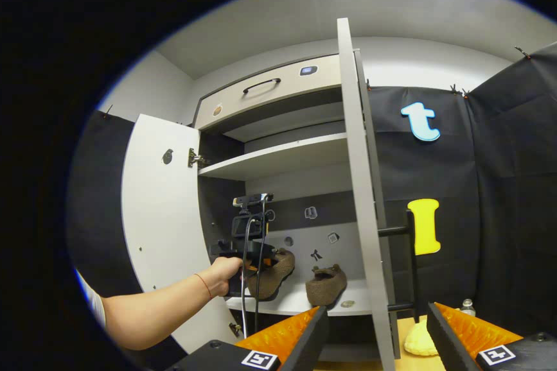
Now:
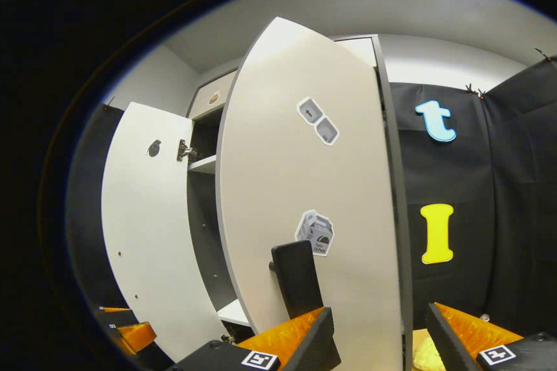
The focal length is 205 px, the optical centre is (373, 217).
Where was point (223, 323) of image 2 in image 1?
[231, 311]
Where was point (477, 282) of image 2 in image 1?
[466, 272]
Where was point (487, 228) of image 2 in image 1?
[472, 220]
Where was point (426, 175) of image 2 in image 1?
[411, 173]
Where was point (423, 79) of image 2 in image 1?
[409, 82]
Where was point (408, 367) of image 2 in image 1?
[398, 350]
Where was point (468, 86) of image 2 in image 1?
[453, 87]
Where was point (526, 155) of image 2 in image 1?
[507, 150]
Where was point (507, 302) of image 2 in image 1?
[497, 292]
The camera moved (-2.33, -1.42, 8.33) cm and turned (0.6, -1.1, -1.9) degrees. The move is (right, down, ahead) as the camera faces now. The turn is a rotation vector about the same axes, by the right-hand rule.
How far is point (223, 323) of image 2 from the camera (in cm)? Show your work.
In image 1: (231, 311)
Lens distortion: too large to triangulate
Depth ~ 39.0 cm
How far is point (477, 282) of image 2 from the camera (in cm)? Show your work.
In image 1: (466, 272)
Lens distortion: too large to triangulate
Depth ~ 99.8 cm
